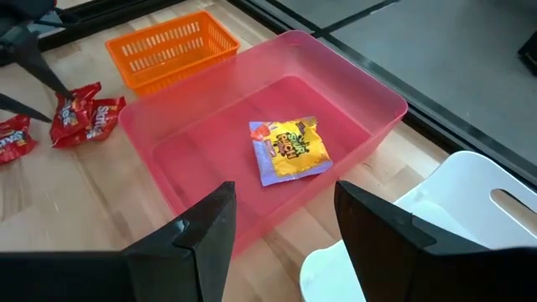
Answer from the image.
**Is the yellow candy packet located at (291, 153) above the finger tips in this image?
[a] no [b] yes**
b

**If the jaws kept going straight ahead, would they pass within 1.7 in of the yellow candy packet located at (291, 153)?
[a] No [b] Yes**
a

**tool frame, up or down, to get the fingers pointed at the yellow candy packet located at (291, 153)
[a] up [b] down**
b

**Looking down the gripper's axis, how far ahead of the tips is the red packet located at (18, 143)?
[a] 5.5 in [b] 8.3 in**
b

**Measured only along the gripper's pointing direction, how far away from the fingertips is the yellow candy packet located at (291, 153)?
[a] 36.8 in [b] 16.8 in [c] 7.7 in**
c

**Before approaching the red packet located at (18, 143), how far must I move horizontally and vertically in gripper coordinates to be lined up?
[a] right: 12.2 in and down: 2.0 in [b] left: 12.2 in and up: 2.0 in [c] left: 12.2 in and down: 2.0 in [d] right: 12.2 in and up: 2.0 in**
c

